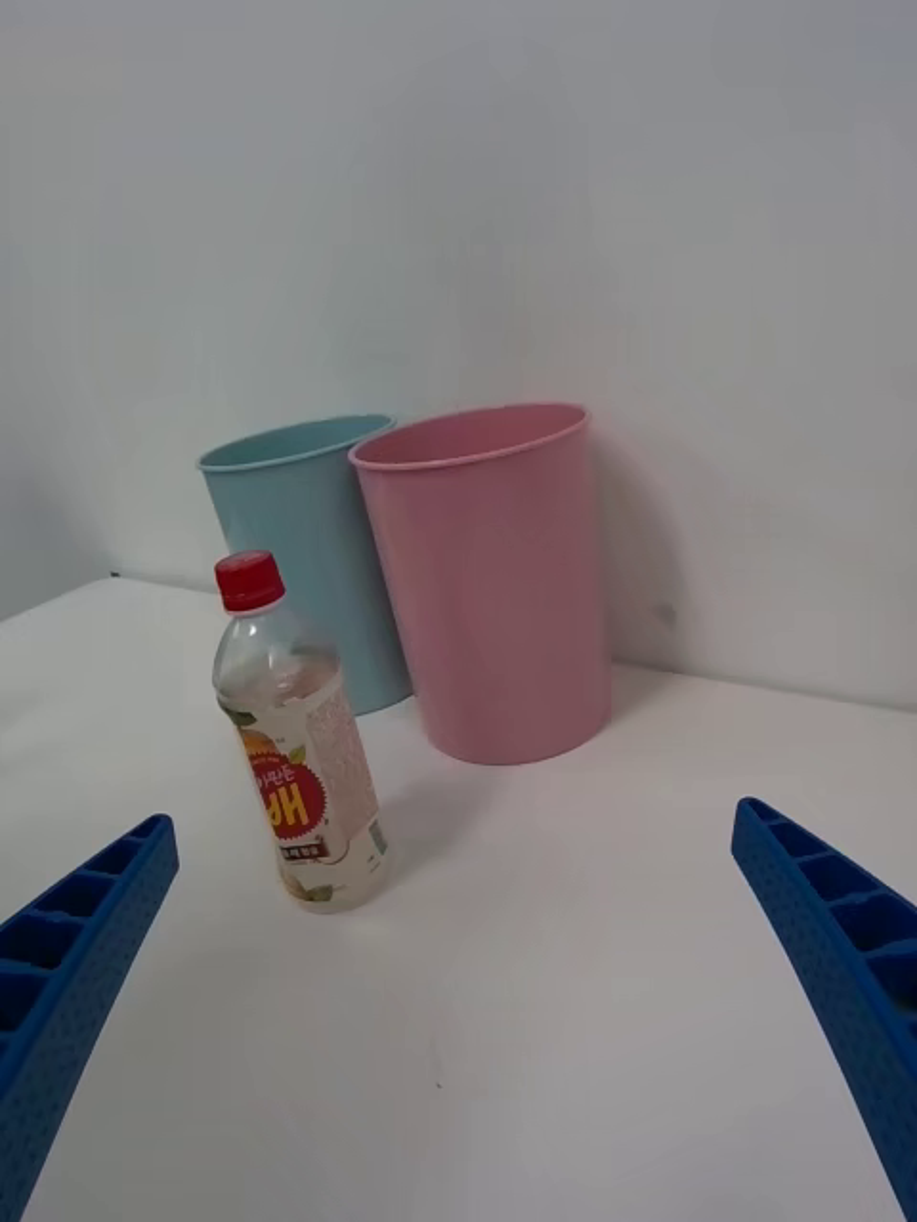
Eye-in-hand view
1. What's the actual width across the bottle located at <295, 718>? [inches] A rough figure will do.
About 2 in
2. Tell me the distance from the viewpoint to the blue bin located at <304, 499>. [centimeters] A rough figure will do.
About 55 cm
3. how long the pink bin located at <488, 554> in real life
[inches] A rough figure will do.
About 10 in
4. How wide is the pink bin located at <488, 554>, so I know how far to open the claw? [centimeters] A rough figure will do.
About 14 cm
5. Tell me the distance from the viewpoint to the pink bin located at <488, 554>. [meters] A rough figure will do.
About 0.46 m
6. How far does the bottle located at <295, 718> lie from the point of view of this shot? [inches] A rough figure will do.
About 15 in
